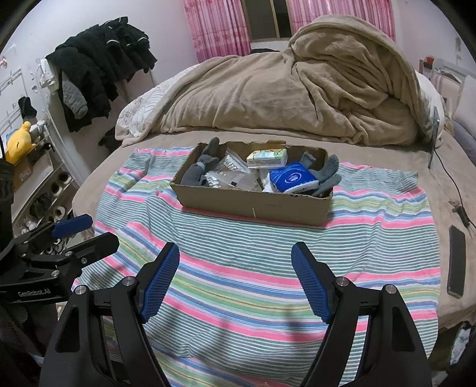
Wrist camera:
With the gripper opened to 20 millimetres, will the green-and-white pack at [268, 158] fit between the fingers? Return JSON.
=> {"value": false}
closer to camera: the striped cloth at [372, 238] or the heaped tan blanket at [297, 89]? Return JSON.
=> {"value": "striped cloth"}
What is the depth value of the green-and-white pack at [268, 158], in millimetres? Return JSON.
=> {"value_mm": 291}
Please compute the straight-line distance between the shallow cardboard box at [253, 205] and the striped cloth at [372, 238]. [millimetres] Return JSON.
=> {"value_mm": 190}
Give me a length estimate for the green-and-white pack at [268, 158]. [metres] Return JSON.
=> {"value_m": 0.068}
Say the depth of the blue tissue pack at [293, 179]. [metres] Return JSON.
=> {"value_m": 0.241}
